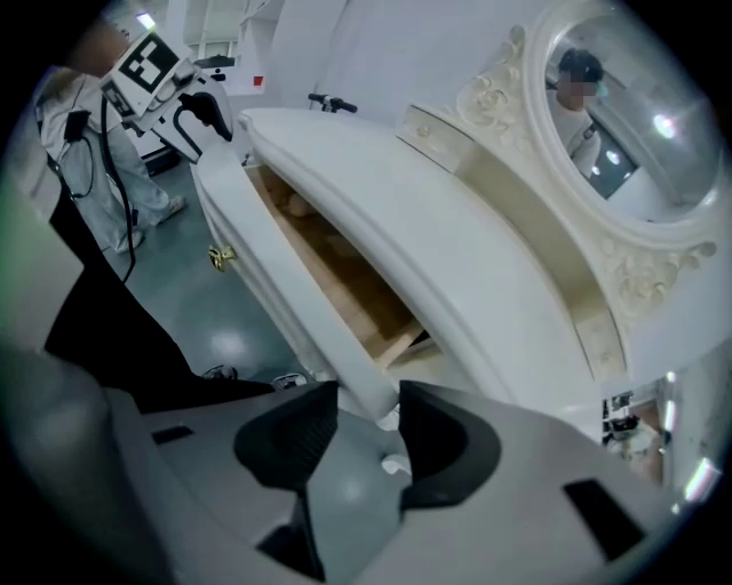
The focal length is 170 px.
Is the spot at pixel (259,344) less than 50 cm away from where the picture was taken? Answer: No
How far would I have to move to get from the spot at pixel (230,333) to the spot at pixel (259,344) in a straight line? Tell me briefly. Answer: approx 14.9 cm
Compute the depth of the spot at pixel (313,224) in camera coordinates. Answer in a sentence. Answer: It's roughly 27.3 cm from the lens.
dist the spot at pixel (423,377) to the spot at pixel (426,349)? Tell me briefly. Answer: Approximately 3.3 cm.
